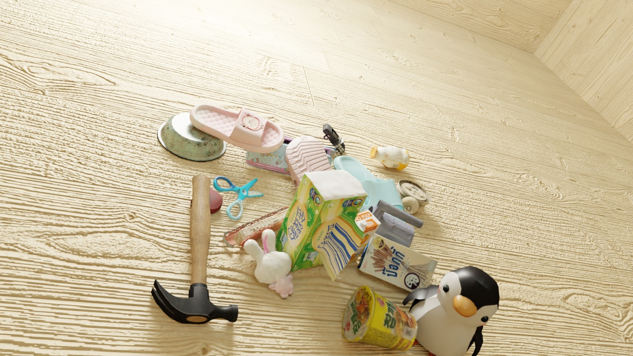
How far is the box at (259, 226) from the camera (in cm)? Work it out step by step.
Edge pixels: (222, 239), (287, 209)
Real size ≈ 14.2 cm
Size in pixels = √((287 − 222)² + (239 − 209)²) = 72 px
Focal length ≈ 450 px
Depth = focal length × real size ÷ size in pixels = 450 × 14.2 ÷ 72 = 88.8 cm
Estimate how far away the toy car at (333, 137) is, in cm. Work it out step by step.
Edge pixels: (322, 126), (345, 150)
Real size ≈ 8.9 cm
Size in pixels = √((345 − 322)² + (150 − 126)²) = 33 px
Depth = focal length × real size ÷ size in pixels = 450 × 8.9 ÷ 33 = 121.4 cm
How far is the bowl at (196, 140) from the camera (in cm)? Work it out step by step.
Edge pixels: (169, 117), (218, 157)
Real size ≈ 14.5 cm
Size in pixels = √((218 − 169)² + (157 − 117)²) = 63 px
Depth = focal length × real size ÷ size in pixels = 450 × 14.5 ÷ 63 = 103.6 cm
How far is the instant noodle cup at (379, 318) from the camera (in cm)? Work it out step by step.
Edge pixels: (343, 313), (417, 327)
Real size ≈ 13.3 cm
Size in pixels = √((417 − 343)² + (327 − 313)²) = 75 px
Depth = focal length × real size ÷ size in pixels = 450 × 13.3 ÷ 75 = 79.8 cm
